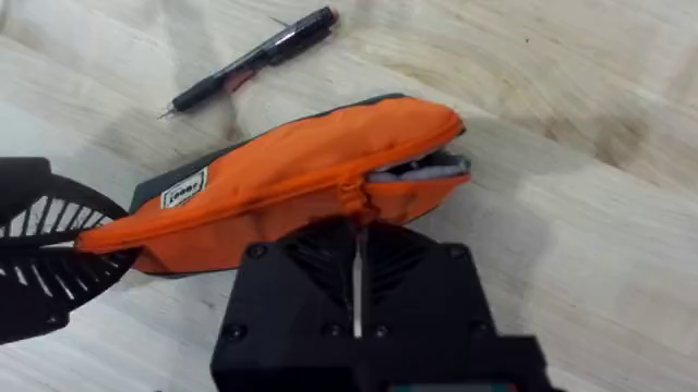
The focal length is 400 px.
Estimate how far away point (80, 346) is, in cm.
31.8
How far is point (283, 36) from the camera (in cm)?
26.7
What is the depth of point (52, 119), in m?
0.302
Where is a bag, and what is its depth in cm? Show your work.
Position in the image: (295, 179)
Edge pixels: (75, 244), (441, 147)
Span in pixels = sqrt((441 - 75)^2 + (244 - 147)^2) = 379 px
Physical span: about 19.4 cm
Distance = focal length * physical span / span in pixels = 400 * 19.4 / 379 = 20.5 cm
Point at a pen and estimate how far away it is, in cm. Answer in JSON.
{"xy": [251, 60], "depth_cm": 27.2}
